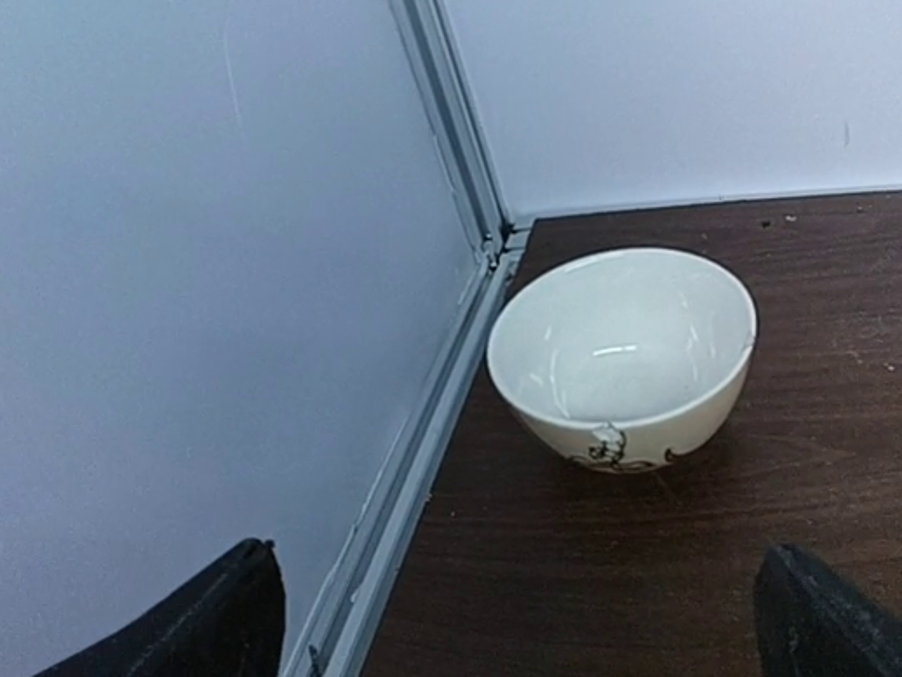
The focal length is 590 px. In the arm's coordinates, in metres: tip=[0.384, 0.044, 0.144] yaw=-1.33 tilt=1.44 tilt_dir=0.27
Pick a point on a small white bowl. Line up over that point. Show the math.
Small white bowl: pixel (622, 359)
Going straight down, the gripper lands: below the image
Gap right in the image: about 0.027 m
Gap up in the image: about 0.174 m
Image right, in the arm's axes = (cos(yaw), sin(yaw)) = (cos(-1.33), sin(-1.33)) = (0.238, -0.971)
Image up, in the arm's axes = (-sin(yaw), cos(yaw)) = (0.971, 0.238)
Move = gap right * image right + gap up * image up = 0.027 * (0.238, -0.971) + 0.174 * (0.971, 0.238) = (0.175, 0.015) m
Goal = tip + move = (0.384, 0.044) + (0.175, 0.015) = (0.559, 0.059) m
Distance to move = sqrt(0.175^2 + 0.015^2) = 0.176 m
Lined up to begin with (within 0.02 m)? 0.176 >= 0.02, so no
